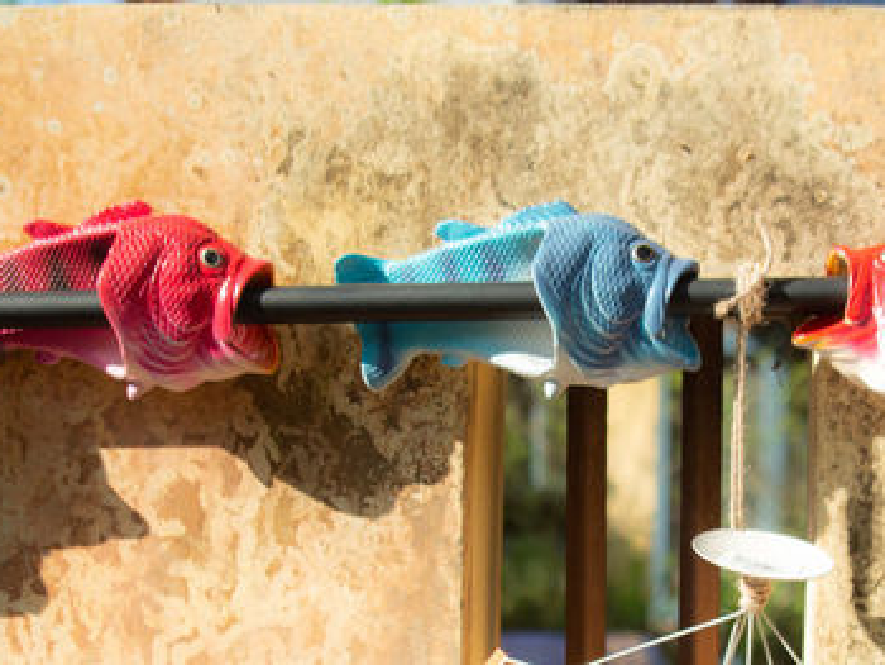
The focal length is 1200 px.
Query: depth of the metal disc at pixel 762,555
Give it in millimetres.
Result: 768 mm
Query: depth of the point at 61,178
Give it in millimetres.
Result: 873 mm
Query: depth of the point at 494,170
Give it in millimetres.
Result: 873 mm
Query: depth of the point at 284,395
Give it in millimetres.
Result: 865 mm
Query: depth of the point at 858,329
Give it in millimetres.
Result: 760 mm
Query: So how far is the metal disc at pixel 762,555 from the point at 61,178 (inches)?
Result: 22.3 in
